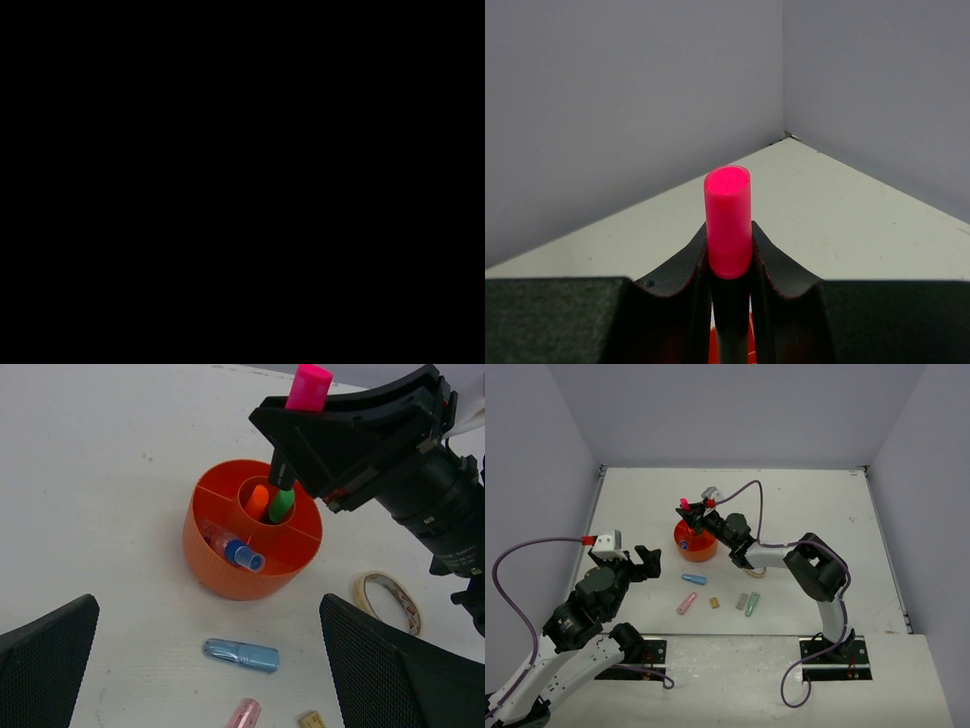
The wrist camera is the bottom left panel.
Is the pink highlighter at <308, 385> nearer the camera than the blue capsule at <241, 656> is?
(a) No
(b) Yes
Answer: (b)
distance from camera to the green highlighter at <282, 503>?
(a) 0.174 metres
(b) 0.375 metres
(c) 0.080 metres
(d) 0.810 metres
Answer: (b)
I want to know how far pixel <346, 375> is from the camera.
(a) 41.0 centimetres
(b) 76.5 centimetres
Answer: (b)
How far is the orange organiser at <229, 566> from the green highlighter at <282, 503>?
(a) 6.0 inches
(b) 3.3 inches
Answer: (b)
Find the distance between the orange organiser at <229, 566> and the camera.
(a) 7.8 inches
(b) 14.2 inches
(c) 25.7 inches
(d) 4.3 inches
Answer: (b)
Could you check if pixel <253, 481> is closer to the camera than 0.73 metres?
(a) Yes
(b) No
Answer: (a)
